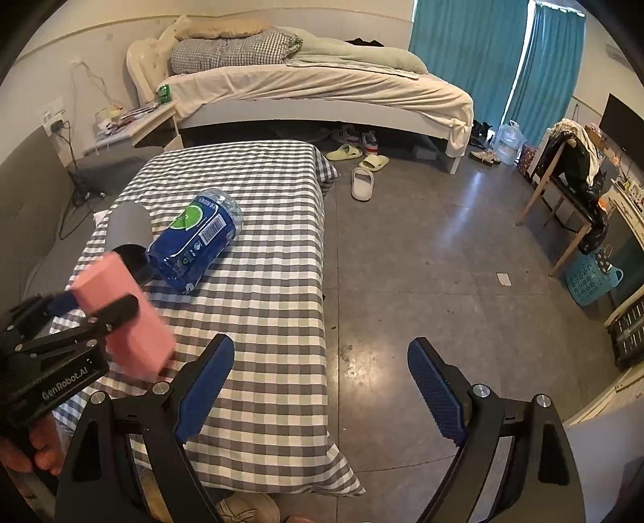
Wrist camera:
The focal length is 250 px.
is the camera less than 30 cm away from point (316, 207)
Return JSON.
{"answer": false}
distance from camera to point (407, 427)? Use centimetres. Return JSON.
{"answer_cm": 60.7}
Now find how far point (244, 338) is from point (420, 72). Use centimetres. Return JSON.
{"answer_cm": 212.1}
